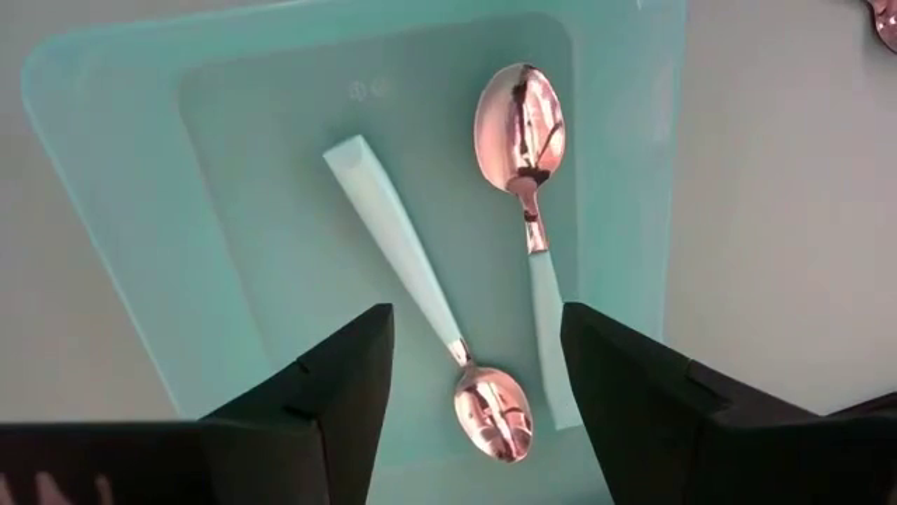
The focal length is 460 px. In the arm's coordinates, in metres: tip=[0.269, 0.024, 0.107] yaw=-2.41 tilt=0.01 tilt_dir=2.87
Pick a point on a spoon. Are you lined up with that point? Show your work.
Spoon: at (494, 414)
Going straight down, the gripper lands at: (468, 204)
Gap right in the picture ≈ 0.015 m
Gap up in the picture ≈ -0.109 m
Picture right, in the arm's axes = (cos(yaw), sin(yaw)) = (cos(-2.41), sin(-2.41)) = (-0.744, -0.668)
Picture up, in the arm's axes = (-sin(yaw), cos(yaw)) = (0.668, -0.744)
Move = gap right × picture right + gap up × picture up = 0.015 × (-0.744, -0.668) + (-0.109) × (0.668, -0.744) = (-0.084, 0.071) m
Target = tip + move = (0.269, 0.024) + (-0.084, 0.071) = (0.185, 0.095) m
Length of the move = √((-0.084)² + 0.071²) = 0.110 m
Lined up (within 0.02 m)? 0.110 ≥ 0.02, so no
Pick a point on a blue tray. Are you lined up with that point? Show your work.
Blue tray: at (191, 110)
Going straight down, the gripper lands at: (468, 204)
Gap right in the picture ≈ -0.118 m
Gap up in the picture ≈ 0.043 m
Picture right, in the arm's axes = (cos(yaw), sin(yaw)) = (cos(-2.41), sin(-2.41)) = (-0.744, -0.668)
Picture up, in the arm's axes = (-sin(yaw), cos(yaw)) = (0.668, -0.744)
Move = gap right × picture right + gap up × picture up = -0.118 × (-0.744, -0.668) + 0.043 × (0.668, -0.744) = (0.117, 0.047) m
Target = tip + move = (0.269, 0.024) + (0.117, 0.047) = (0.386, 0.071) m
Length of the move = √(0.117² + 0.047²) = 0.126 m
Lined up (within 0.02 m)? 0.126 ≥ 0.02, so no
